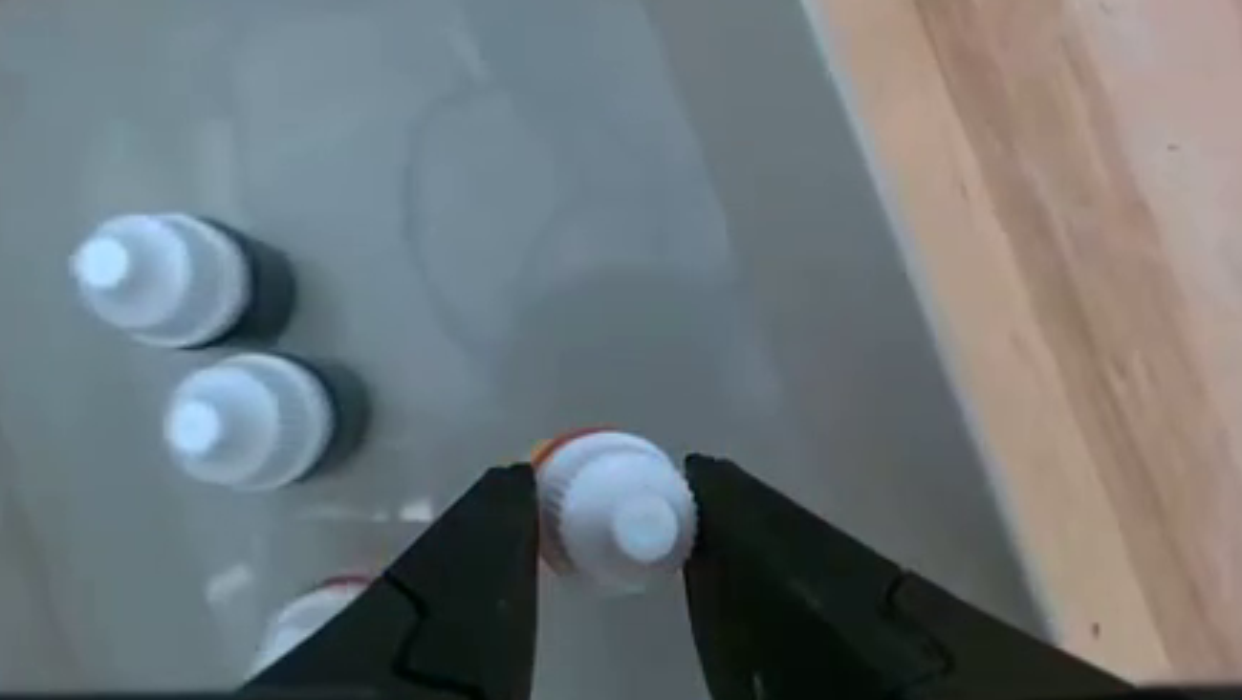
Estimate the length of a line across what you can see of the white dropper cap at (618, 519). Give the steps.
Physical span ≈ 1.7 cm
Edge pixels: (611, 430), (624, 593)
Span in pixels = √((624 − 611)² + (593 − 430)²) = 164 px
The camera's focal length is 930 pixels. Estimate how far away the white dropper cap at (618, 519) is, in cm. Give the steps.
Depth = focal length × physical span ÷ span in pixels = 930 × 1.7 ÷ 164 = 9.6 cm
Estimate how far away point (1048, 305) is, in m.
0.144
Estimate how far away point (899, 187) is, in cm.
14.6
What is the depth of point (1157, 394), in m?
0.143
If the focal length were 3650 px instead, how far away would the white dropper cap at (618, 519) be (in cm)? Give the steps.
Depth = focal length × physical span ÷ span in pixels = 3650 × 1.7 ÷ 164 = 37.8 cm
